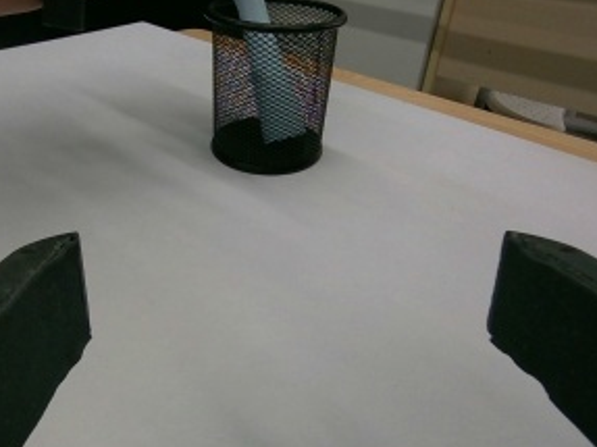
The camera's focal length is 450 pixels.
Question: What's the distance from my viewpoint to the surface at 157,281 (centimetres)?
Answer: 21.7 centimetres

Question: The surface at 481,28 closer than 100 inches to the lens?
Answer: Yes

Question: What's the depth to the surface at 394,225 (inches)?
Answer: 10.9 inches

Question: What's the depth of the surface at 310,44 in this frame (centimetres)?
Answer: 26.5 centimetres

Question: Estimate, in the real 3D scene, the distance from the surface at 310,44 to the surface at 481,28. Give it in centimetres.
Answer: 125.5 centimetres

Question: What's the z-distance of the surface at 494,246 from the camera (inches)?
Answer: 10.6 inches

